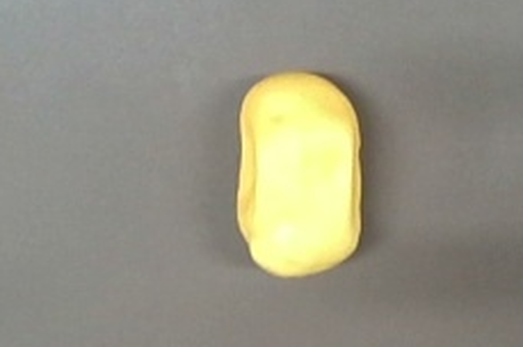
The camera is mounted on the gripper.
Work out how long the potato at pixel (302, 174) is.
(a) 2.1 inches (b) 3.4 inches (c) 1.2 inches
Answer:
b
